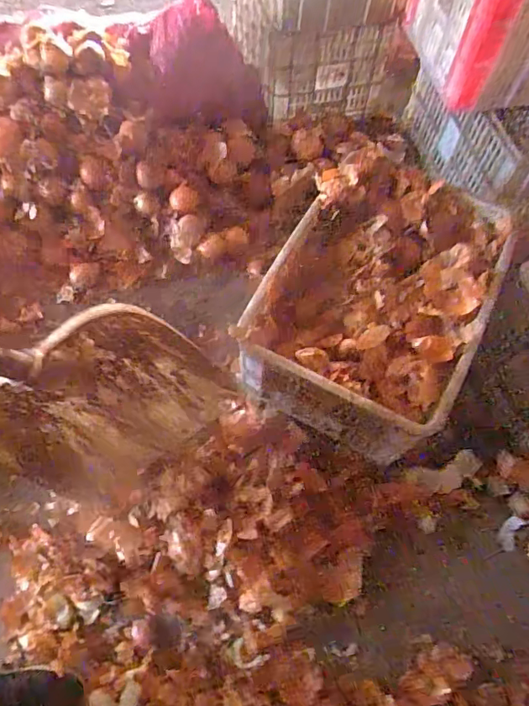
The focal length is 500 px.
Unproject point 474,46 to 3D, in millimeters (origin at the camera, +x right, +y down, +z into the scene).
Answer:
(435, -636, 1030)

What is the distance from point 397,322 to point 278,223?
571 millimetres

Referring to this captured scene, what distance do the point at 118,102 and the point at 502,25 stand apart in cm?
80.8

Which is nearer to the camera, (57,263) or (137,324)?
(137,324)

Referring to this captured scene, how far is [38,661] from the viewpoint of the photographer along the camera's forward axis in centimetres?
84.7

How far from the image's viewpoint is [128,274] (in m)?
1.157

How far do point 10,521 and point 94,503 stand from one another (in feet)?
0.589

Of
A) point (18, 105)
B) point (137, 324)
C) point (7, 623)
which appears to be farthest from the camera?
point (18, 105)

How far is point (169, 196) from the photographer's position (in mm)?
1177

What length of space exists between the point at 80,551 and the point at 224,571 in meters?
0.263

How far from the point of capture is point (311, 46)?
1298mm

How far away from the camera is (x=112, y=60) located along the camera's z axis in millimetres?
1119

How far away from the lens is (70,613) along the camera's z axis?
87.2 cm

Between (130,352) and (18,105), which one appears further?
(18,105)

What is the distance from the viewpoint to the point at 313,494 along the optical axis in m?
0.904

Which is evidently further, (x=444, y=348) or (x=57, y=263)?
(x=57, y=263)

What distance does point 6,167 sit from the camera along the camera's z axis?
1062 millimetres

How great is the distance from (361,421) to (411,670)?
42.5 centimetres

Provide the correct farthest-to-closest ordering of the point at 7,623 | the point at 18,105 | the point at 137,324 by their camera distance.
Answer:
1. the point at 18,105
2. the point at 7,623
3. the point at 137,324

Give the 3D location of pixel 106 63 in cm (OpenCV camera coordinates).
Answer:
(-35.7, -65.2, 111.8)

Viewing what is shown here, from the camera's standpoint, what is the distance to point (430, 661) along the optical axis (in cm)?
84.8

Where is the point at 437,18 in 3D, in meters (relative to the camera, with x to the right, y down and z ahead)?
(0.381, -0.733, 1.089)

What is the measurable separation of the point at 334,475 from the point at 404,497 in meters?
0.135
